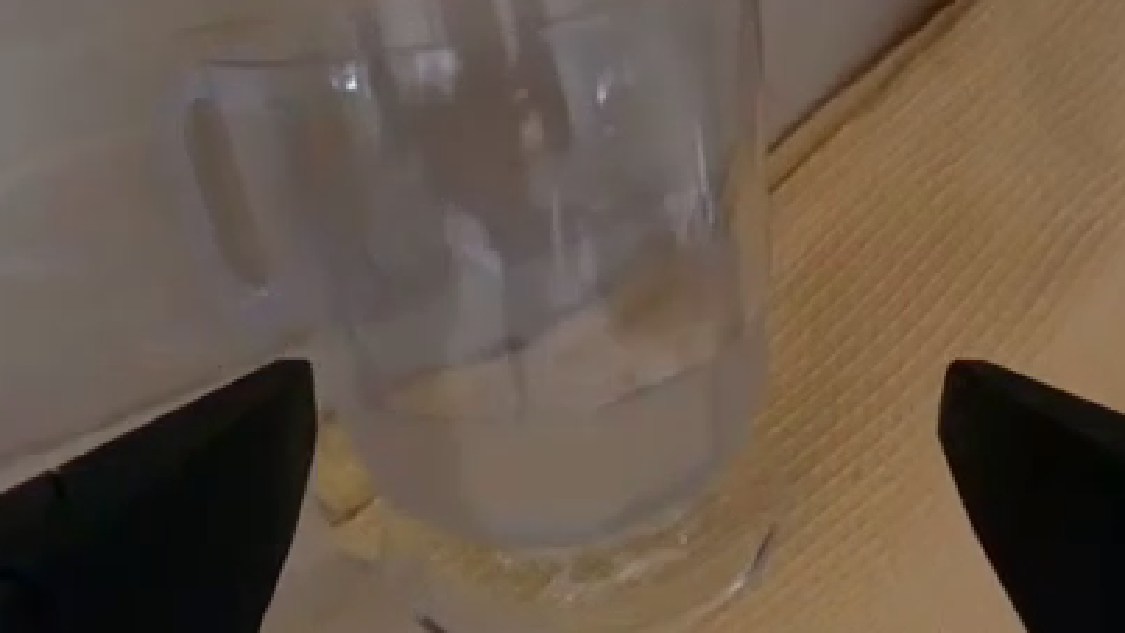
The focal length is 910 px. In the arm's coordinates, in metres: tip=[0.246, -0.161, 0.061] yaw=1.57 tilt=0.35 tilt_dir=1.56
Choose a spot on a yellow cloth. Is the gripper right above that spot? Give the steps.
Yellow cloth: at (1115, 199)
Where the gripper would land: (511, 260)
Gap right in the picture ≈ 0.130 m
Gap up in the picture ≈ -0.001 m
Picture right, in the arm's axes = (cos(yaw), sin(yaw)) = (cos(1.57), sin(1.57)) = (0.001, 1.000)
Picture up, in the arm's axes = (-sin(yaw), cos(yaw)) = (-1.000, 0.001)
Move = gap right * picture right + gap up * picture up = 0.130 * (0.001, 1.000) + (-0.001) * (-1.000, 0.001) = (0.001, 0.130) m
Goal = tip + move = (0.246, -0.161) + (0.001, 0.130) = (0.247, -0.031) m
Length of the move = sqrt(0.001^2 + 0.130^2) = 0.130 m
Lined up (within 0.02 m)? 0.130 >= 0.02, so no
